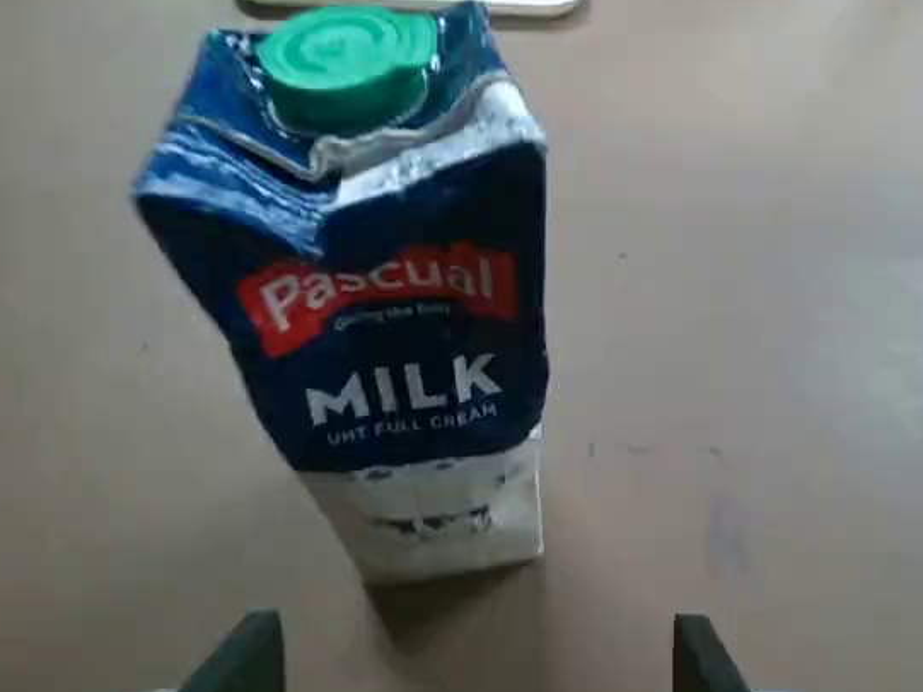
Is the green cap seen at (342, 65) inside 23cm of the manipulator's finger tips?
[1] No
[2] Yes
2
